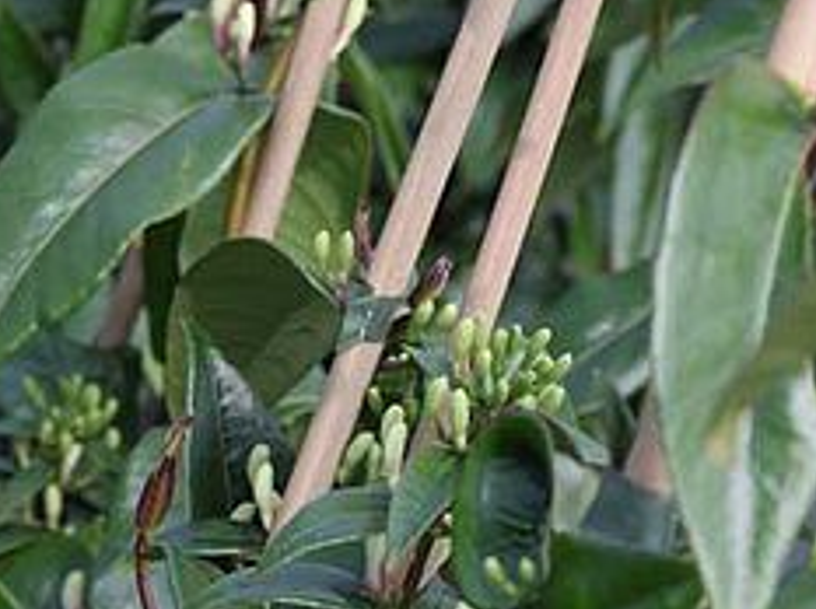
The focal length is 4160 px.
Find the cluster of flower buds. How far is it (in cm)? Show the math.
Location: (68, 439)
Endpoints: (47, 523), (82, 376)
Apparent size = sqrt((82 - 47)**2 + (523 - 376)**2) = 151 px
True size ~ 3.7 cm
Depth = focal length * true size / apparent size = 4160 * 3.7 / 151 = 101.9 cm
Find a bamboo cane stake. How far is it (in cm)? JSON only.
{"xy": [295, 106], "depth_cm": 89.9}
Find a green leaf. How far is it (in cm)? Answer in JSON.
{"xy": [709, 337], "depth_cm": 64.4}
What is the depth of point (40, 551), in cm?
99.9
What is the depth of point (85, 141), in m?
0.90
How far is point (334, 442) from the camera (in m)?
0.80
